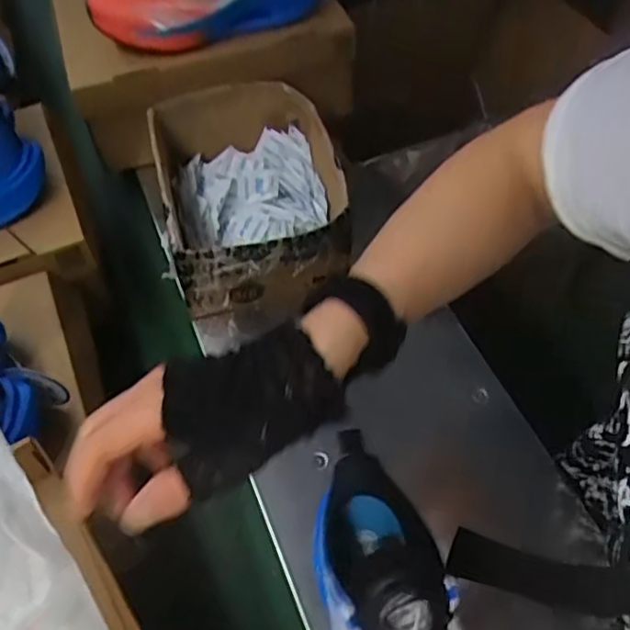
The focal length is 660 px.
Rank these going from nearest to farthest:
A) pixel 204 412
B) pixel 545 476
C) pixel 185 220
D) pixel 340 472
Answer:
pixel 204 412 < pixel 340 472 < pixel 545 476 < pixel 185 220

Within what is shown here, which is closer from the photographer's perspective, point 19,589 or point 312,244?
point 19,589

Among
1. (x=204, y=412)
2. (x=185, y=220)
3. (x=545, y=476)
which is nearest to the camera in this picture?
(x=204, y=412)

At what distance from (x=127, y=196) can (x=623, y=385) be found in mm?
584

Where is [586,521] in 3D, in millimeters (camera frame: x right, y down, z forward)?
(224, 170, 544)

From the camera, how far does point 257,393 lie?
1.012ft

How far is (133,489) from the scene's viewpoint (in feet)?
1.161

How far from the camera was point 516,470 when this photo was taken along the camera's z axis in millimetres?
568

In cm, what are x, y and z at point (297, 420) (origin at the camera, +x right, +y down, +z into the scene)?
(-0.8, 5.0, 31.1)

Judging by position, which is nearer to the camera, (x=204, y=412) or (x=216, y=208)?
(x=204, y=412)

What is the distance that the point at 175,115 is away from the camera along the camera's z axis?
678mm

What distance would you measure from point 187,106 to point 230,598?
46.8 centimetres

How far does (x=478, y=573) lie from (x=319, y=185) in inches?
15.12

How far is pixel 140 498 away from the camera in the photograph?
1.020 ft

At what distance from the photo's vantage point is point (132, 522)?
12.20 inches

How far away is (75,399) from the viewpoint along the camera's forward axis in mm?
486

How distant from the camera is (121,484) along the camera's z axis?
350 millimetres

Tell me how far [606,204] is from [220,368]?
19.3cm

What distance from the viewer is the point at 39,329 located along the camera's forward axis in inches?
20.12

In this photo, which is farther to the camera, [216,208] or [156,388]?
[216,208]

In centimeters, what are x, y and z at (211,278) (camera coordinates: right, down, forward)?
(-9.2, -3.2, 58.3)

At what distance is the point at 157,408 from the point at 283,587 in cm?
27.0

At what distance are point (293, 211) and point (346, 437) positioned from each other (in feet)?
0.977
